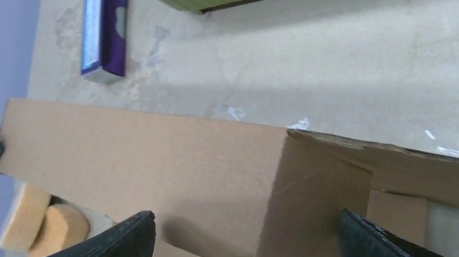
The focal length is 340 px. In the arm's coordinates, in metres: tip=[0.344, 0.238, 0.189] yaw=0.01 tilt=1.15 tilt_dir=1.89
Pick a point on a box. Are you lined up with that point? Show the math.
Box: pixel (105, 3)
Going straight down, the gripper lands at: (244, 217)
Error right in the image ≈ -0.306 m
Error up in the image ≈ 0.303 m
Image right, in the arm's axes = (cos(yaw), sin(yaw)) = (cos(0.01), sin(0.01)) = (1.000, 0.010)
Image up, in the arm's axes = (-sin(yaw), cos(yaw)) = (-0.010, 1.000)
Move = error right × image right + error up × image up = -0.306 × (1.000, 0.010) + 0.303 × (-0.010, 1.000) = (-0.309, 0.300) m
Goal = tip + move = (0.344, 0.238) + (-0.309, 0.300) = (0.035, 0.538) m
Distance to move = √((-0.309)² + 0.300²) = 0.431 m
Lined up (within 0.02 m)? 0.431 ≥ 0.02, so no
